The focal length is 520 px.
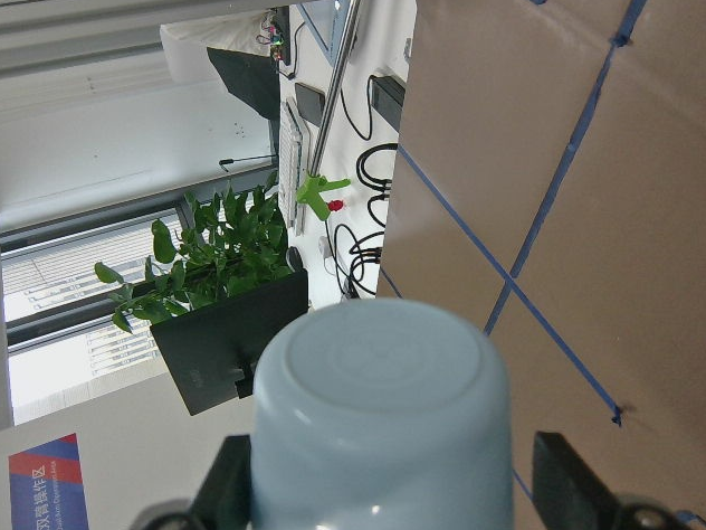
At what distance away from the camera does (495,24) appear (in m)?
0.435

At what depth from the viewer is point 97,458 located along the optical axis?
235.9 cm

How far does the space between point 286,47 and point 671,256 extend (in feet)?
3.257

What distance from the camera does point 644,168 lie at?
1.148 feet

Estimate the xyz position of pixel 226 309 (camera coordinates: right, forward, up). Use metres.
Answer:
(-0.244, 1.000, -0.085)

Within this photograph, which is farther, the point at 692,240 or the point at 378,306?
the point at 692,240

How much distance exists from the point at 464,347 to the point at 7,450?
9.559 feet

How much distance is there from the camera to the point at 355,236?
3.675ft

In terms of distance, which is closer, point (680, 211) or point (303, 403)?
point (303, 403)

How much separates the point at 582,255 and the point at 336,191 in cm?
76.1

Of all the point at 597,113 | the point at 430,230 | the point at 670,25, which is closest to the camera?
the point at 670,25

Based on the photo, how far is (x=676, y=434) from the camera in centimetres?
39.5

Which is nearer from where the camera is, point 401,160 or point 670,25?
point 670,25

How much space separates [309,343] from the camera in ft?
0.398

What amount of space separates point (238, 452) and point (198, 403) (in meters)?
1.213

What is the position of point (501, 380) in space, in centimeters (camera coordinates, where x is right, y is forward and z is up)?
(3.4, 11.8, -2.6)

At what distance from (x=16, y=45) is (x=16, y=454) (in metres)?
2.609

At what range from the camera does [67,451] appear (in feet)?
7.826

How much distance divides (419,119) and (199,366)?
76.3cm

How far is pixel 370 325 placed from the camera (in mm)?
126

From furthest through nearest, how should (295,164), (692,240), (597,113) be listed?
(295,164) > (597,113) > (692,240)

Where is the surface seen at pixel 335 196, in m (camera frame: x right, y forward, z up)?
(-0.038, 1.147, 0.152)

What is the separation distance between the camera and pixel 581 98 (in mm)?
379
